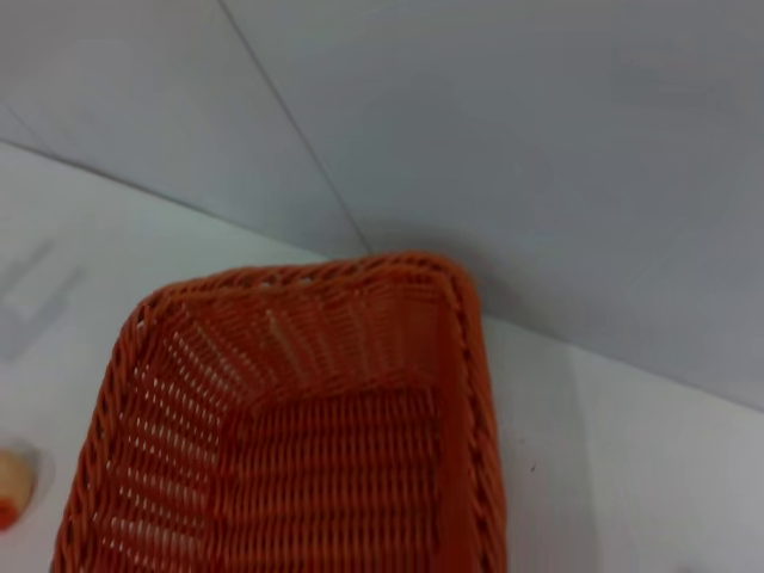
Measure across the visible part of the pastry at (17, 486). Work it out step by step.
Real span: about 4.4 cm
Edges: (17, 453), (17, 521)
Span in pixels = 521 - 453 = 68 px
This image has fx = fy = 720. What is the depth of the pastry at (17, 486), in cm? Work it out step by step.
Distance from the camera = focal length * real span / span in pixels = 720 * 4.4 / 68 = 46.6 cm
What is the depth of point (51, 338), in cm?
53.8
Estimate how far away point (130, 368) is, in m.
0.38
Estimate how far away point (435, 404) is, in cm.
39.8
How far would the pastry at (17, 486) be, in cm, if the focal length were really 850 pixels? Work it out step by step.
Distance from the camera = focal length * real span / span in pixels = 850 * 4.4 / 68 = 55.0 cm
